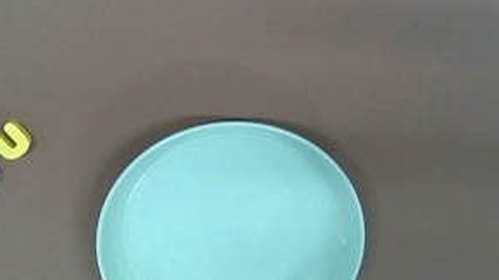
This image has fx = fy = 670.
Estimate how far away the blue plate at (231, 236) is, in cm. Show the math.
True size ≈ 19.9 cm
Opposite edges: (97, 239), (363, 239)
Size in pixels = 363 − 97 = 266 px
Depth = focal length × true size / size in pixels = 670 × 19.9 / 266 = 50.1 cm
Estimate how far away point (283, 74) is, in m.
0.48
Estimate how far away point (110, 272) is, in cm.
50.0
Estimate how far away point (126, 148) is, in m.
0.49
